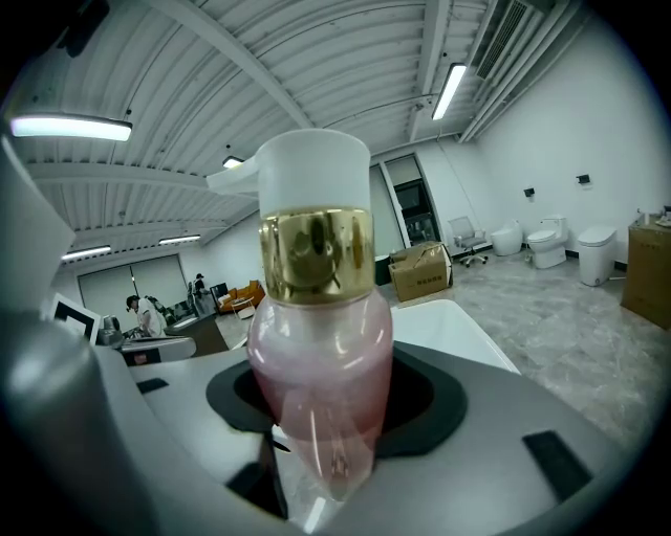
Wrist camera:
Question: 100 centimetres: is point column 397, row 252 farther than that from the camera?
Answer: Yes.

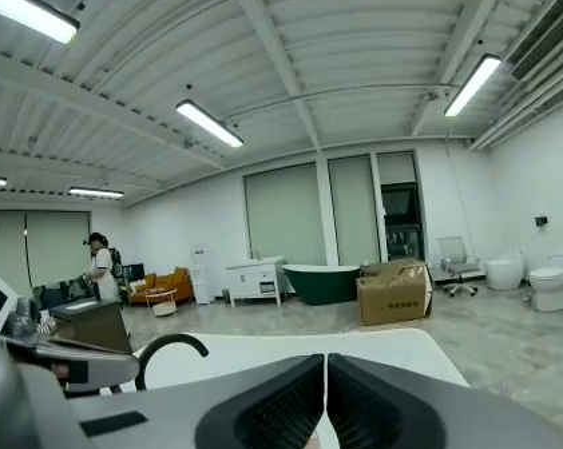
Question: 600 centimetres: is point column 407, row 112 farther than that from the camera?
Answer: No.

